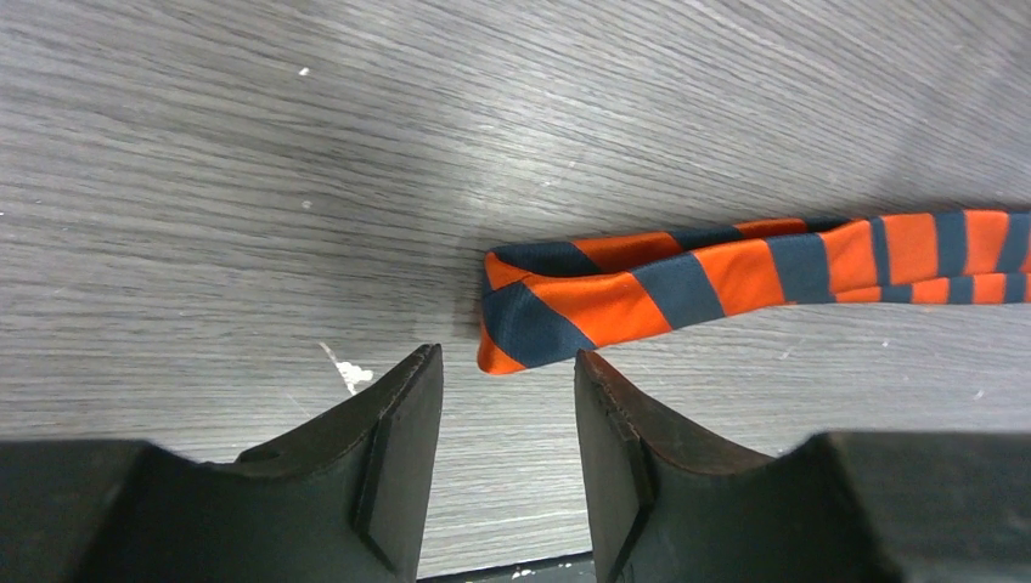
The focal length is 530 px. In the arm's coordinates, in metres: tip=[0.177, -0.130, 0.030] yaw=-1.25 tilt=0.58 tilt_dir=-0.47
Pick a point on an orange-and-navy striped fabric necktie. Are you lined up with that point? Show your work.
Orange-and-navy striped fabric necktie: at (589, 294)
Where the gripper would land: (498, 347)
Gap right in the image ≈ 0.029 m
Gap up in the image ≈ 0.011 m
Image right, in the arm's axes = (cos(yaw), sin(yaw)) = (cos(-1.25), sin(-1.25)) = (0.315, -0.949)
Image up, in the arm's axes = (-sin(yaw), cos(yaw)) = (0.949, 0.315)
Move = gap right * image right + gap up * image up = 0.029 * (0.315, -0.949) + 0.011 * (0.949, 0.315) = (0.020, -0.024) m
Target = tip + move = (0.177, -0.130) + (0.020, -0.024) = (0.197, -0.154) m
Distance to move = sqrt(0.020^2 + (-0.024)^2) = 0.031 m
Lined up (within 0.02 m)? 0.031 >= 0.02, so no
